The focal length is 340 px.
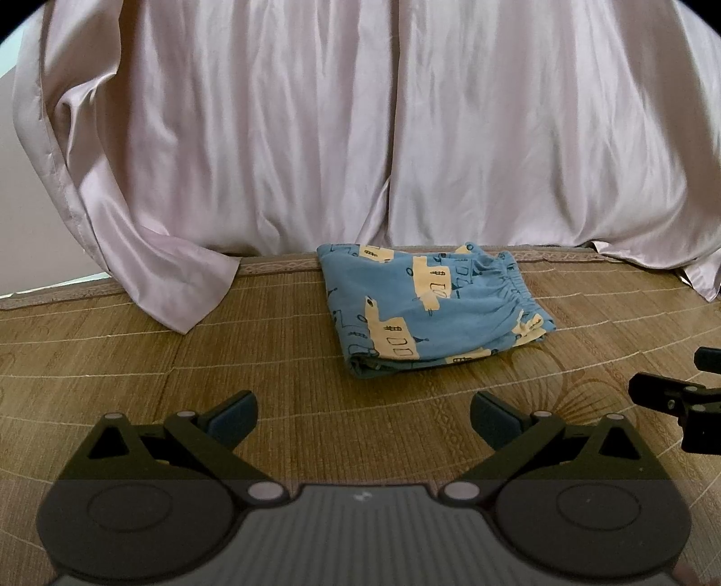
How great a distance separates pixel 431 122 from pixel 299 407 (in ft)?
1.21

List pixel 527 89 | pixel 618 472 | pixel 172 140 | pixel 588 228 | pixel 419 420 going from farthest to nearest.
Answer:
1. pixel 588 228
2. pixel 527 89
3. pixel 172 140
4. pixel 419 420
5. pixel 618 472

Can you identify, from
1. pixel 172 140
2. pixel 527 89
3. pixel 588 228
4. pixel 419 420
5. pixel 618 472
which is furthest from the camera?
pixel 588 228

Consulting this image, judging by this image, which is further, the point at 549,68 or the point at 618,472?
the point at 549,68

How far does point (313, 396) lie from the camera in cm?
25.4

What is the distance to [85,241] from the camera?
9.21 inches

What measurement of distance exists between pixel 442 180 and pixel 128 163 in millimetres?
427

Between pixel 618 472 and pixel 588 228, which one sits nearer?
pixel 618 472

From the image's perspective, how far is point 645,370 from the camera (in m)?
0.27

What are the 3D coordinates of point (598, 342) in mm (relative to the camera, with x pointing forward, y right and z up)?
(309, 256, -40)

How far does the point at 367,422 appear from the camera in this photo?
23.5 centimetres

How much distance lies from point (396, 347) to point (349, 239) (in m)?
0.25

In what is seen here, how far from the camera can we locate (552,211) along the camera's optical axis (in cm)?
48.9

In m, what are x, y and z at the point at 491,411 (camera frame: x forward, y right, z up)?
(0.110, 0.044, -0.038)

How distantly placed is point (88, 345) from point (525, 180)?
0.63m

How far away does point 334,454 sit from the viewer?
21.1 centimetres

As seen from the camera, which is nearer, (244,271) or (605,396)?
(605,396)

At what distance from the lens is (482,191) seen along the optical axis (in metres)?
0.45

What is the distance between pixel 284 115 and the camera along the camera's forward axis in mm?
365

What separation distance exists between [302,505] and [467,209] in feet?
1.56

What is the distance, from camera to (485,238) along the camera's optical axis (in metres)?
0.50

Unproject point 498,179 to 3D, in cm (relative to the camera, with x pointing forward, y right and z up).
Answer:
(44.6, 19.1, 18.7)

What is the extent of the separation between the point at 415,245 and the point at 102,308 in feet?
1.46
